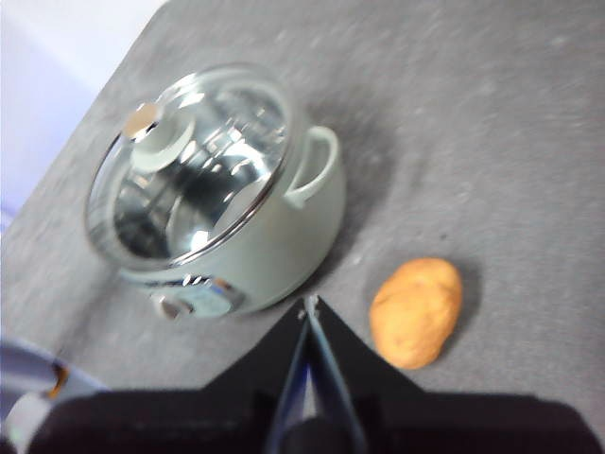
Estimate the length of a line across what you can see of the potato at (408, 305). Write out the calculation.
Physical span: about 6.4 cm
Edges: (379, 289), (452, 331)
Span in pixels = sqrt((452 - 379)^2 + (331 - 289)^2) = 84 px
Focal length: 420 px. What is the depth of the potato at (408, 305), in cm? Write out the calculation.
Distance = focal length * physical span / span in pixels = 420 * 6.4 / 84 = 32.0 cm
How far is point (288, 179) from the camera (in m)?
0.353
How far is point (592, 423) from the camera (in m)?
0.291
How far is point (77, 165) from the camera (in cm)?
78.9
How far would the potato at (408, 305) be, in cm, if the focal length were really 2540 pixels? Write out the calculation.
Distance = focal length * physical span / span in pixels = 2540 * 6.4 / 84 = 193.5 cm
